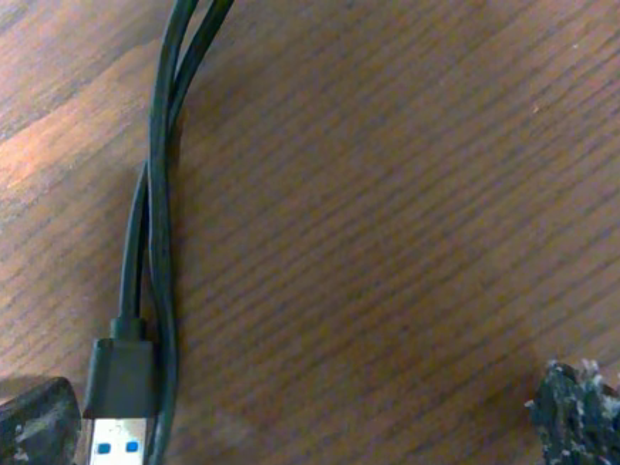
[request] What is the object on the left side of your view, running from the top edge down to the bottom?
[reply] A black USB cable
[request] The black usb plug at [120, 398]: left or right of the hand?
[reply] To bring the tool in line with the black usb plug at [120, 398], nudge it left.
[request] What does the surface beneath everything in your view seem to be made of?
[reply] It seems to be made of brown wood, or something with a wood-grain finish.
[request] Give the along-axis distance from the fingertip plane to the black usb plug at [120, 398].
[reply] Measured along the approach axis, the fingertips are short of the black usb plug at [120, 398] by 11 mm.
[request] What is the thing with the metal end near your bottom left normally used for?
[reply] It is plugged into a port to carry power or data between devices.
